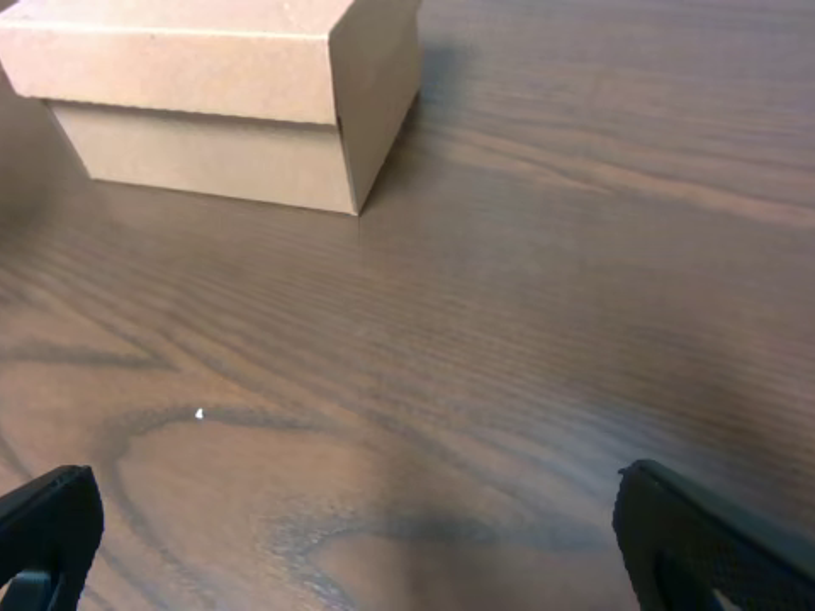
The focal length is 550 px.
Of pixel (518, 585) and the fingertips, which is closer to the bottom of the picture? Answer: pixel (518, 585)
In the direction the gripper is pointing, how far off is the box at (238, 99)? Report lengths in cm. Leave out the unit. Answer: 20.4
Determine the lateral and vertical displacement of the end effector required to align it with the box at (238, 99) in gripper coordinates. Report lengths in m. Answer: left 0.055, up 0.051
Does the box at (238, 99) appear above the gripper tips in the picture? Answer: yes
